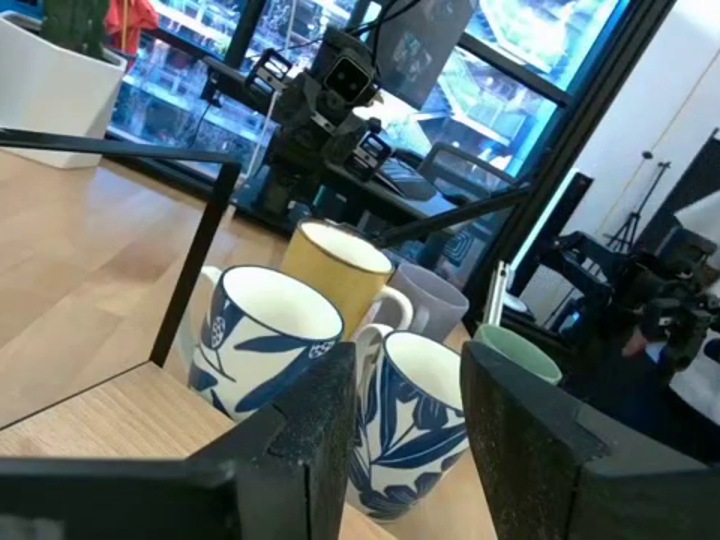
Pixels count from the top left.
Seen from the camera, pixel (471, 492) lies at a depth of 15.9 inches.
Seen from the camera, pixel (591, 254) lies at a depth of 37.8 inches.
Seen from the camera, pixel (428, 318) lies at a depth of 19.5 inches.
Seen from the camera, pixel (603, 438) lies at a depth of 2.5 inches.
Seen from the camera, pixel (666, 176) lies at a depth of 107.1 inches.
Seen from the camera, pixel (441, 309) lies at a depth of 19.4 inches.
